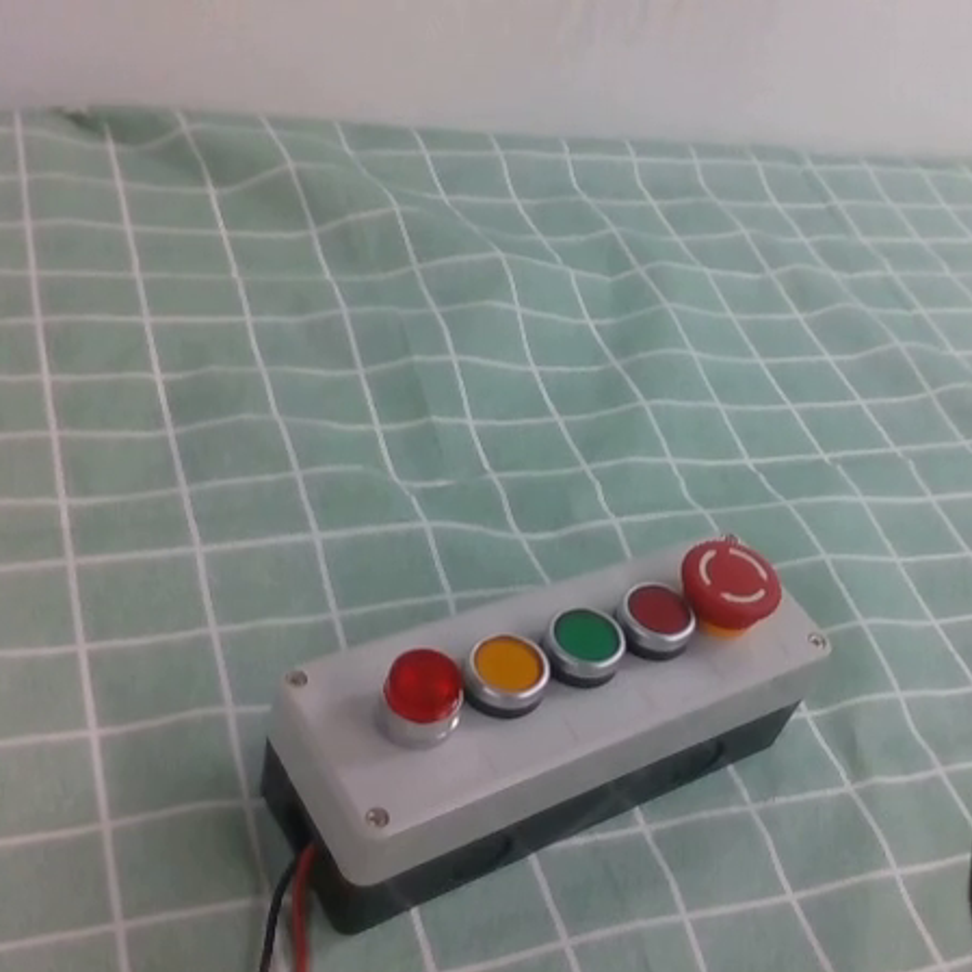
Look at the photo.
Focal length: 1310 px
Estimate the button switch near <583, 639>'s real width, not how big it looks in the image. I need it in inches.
1.1 in
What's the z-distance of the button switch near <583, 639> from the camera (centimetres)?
45.3 cm
